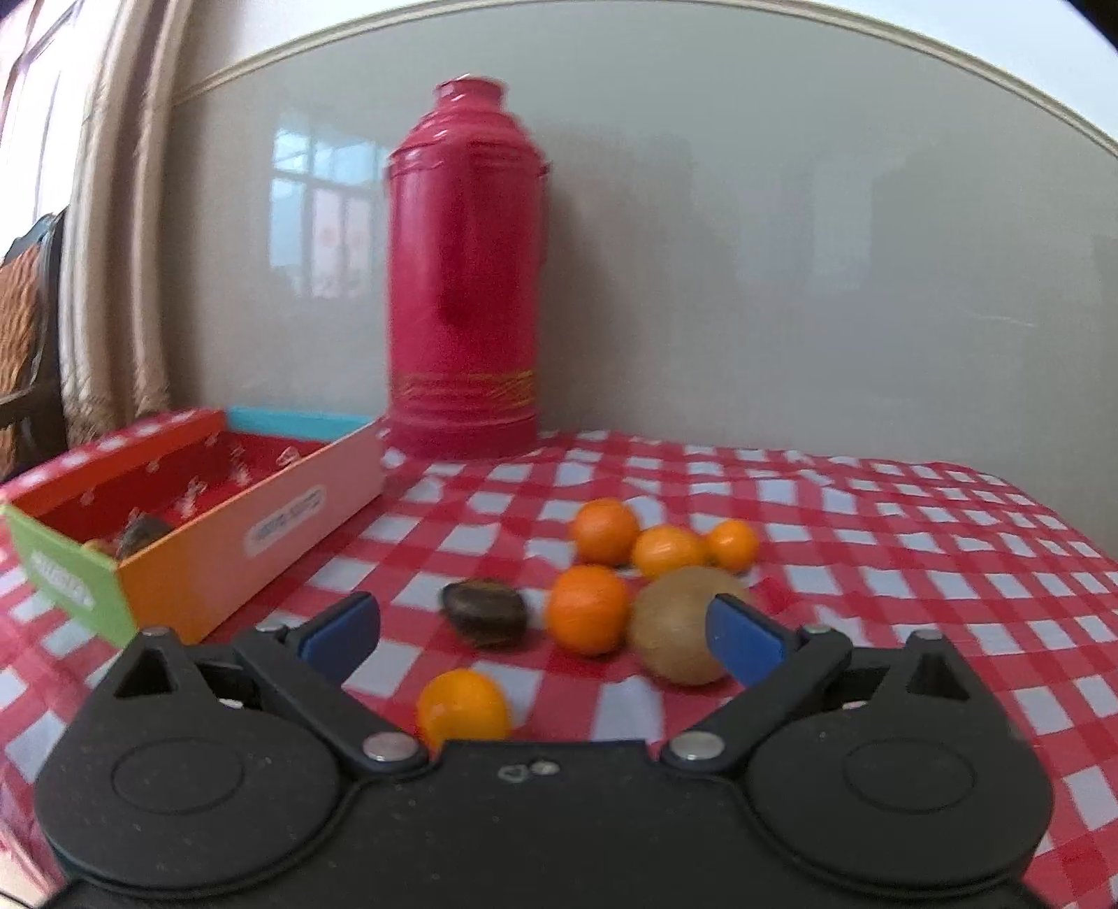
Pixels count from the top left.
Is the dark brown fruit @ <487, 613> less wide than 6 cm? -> Yes
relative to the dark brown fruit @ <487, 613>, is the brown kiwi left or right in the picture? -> Right
